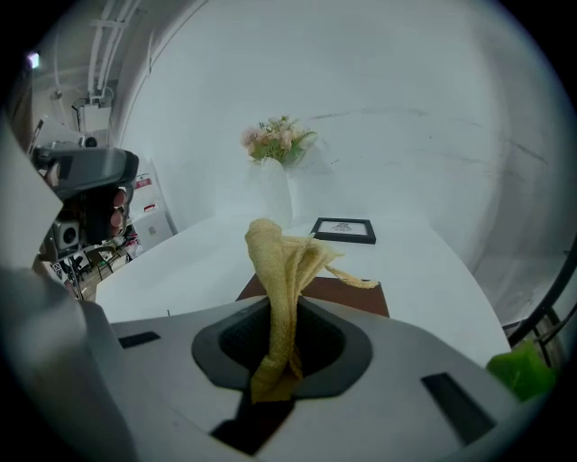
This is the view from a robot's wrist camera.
Question: What's the distance from my viewpoint to the spot at pixel (387, 117)?
Answer: Around 0.248 meters.

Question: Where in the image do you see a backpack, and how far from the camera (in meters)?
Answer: Not visible.

Question: depth from camera for the cloth @ (279, 262)
Answer: Around 0.101 meters.

